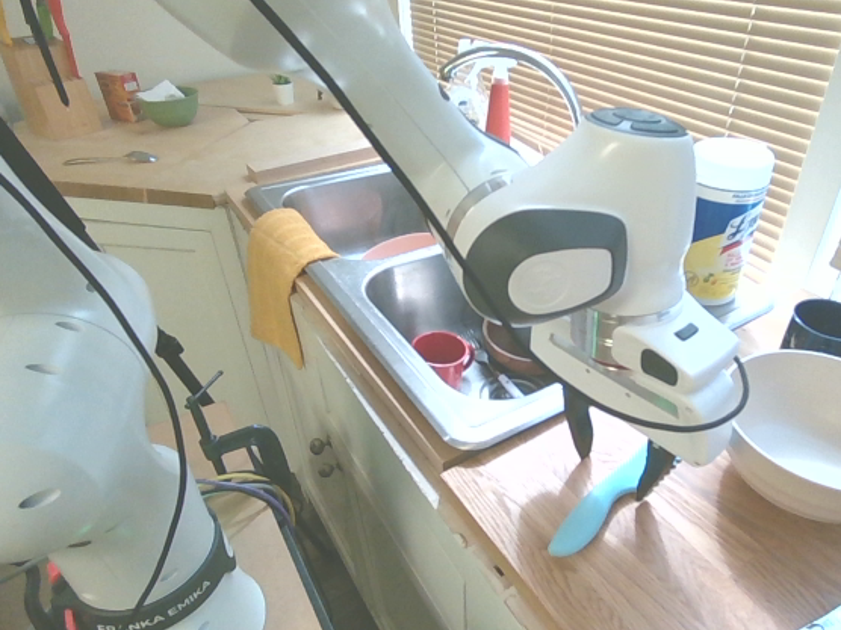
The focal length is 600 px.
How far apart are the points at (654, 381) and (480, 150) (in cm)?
21.5
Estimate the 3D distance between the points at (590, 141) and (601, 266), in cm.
7.8
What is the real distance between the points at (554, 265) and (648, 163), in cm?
8.4
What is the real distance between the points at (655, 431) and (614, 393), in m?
0.046
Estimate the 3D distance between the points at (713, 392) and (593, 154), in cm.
19.3
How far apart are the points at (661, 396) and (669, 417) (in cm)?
1.8
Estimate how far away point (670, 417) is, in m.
0.468
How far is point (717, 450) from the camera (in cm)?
46.0
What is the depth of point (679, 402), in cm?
45.2
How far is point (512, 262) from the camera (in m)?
0.364
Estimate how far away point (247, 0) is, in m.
0.256
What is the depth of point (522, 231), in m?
0.362
